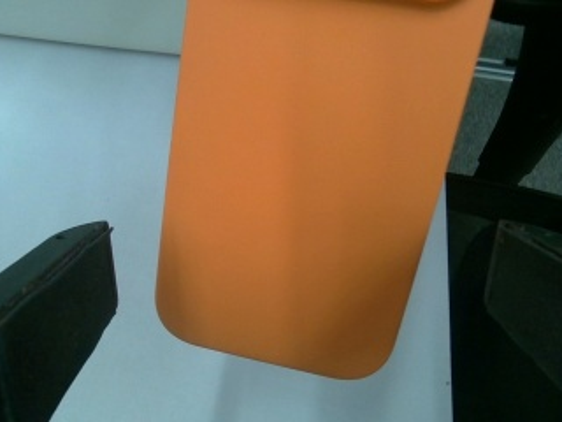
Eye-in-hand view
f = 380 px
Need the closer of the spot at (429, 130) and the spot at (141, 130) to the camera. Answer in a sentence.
Weighing the spot at (429, 130) against the spot at (141, 130) for camera distance, the nearer is the spot at (429, 130).
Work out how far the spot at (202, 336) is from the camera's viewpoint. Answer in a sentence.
Measured from the camera, the spot at (202, 336) is 4.6 inches away.
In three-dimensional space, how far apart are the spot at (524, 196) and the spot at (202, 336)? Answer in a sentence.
The distance from the spot at (524, 196) to the spot at (202, 336) is 17.0 inches.
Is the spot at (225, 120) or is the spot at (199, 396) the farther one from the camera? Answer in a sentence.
Ranking the spot at (225, 120) and the spot at (199, 396) by depth, the farther comes out as the spot at (199, 396).
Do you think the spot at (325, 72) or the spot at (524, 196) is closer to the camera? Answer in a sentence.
Between the spot at (325, 72) and the spot at (524, 196), the one more in the foreground is the spot at (325, 72).
